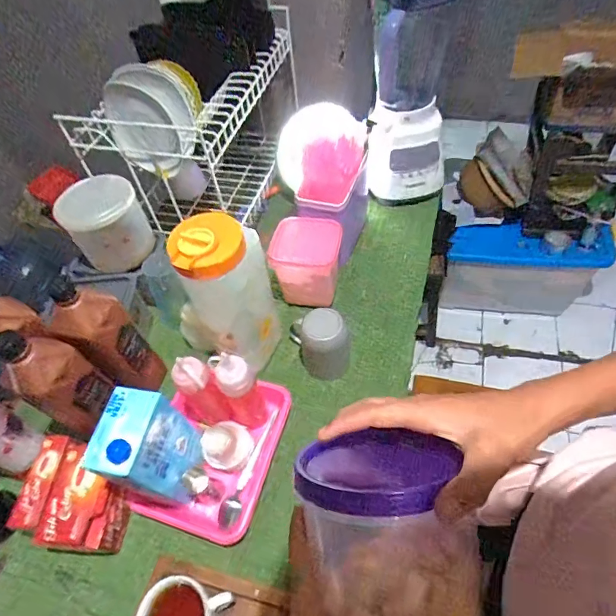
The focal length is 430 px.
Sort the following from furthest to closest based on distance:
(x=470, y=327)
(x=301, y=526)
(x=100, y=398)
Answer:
(x=470, y=327)
(x=100, y=398)
(x=301, y=526)

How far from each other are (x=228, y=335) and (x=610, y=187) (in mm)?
1553

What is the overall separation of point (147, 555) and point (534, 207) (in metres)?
1.707

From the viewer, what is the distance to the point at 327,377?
2.345ft

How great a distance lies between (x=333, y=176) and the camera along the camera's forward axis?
684mm

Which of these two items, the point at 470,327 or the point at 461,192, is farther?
the point at 470,327

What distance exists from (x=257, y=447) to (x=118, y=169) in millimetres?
512

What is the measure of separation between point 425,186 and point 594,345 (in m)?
1.529

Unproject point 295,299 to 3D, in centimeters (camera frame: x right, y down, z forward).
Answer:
(-2.2, -1.6, 78.2)

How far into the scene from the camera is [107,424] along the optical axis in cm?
46.8

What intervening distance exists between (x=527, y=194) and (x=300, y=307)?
129.8 centimetres

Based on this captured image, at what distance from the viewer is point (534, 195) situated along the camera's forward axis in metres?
1.653

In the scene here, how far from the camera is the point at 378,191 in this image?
0.902 m

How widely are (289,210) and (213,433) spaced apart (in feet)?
1.784

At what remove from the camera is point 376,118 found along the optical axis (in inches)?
38.28

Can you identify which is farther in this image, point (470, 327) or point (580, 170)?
point (470, 327)

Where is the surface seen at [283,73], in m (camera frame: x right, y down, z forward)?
(-0.057, -0.545, 0.991)

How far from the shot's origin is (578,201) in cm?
151.8

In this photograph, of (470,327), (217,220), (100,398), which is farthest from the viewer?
(470,327)

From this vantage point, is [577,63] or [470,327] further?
[470,327]

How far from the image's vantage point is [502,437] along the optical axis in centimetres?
28.8

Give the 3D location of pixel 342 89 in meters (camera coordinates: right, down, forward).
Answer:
(0.083, -0.519, 1.013)

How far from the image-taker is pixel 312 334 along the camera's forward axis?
63.1cm
